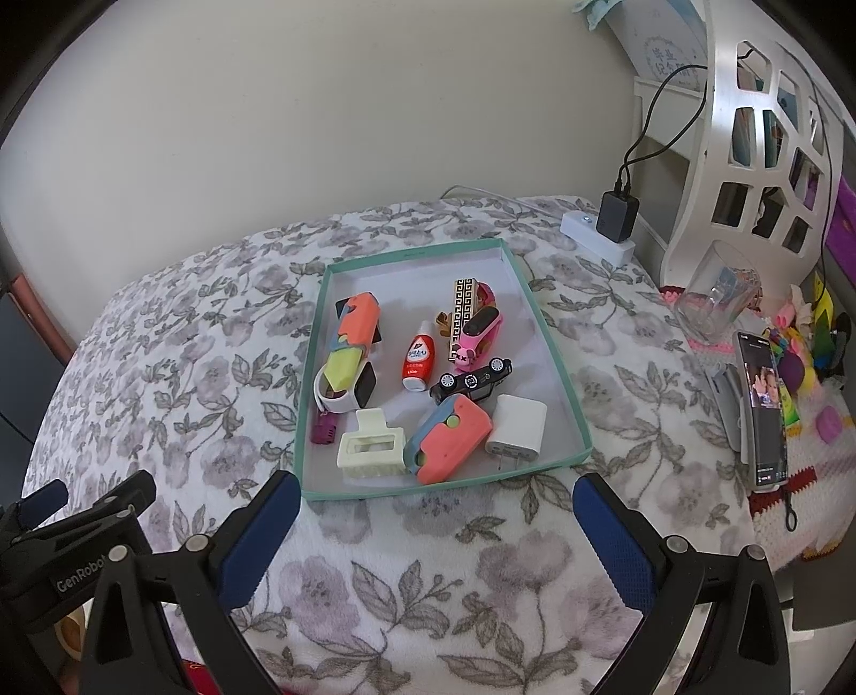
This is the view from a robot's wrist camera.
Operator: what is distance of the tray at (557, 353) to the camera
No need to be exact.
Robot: 27 centimeters
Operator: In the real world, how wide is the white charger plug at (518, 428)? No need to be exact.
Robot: 4 centimeters
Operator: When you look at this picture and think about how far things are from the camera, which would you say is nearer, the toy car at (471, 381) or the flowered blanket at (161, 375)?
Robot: the toy car
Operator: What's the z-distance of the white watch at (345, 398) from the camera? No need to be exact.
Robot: 27 centimeters
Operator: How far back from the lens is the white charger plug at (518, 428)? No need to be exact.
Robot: 24 centimeters
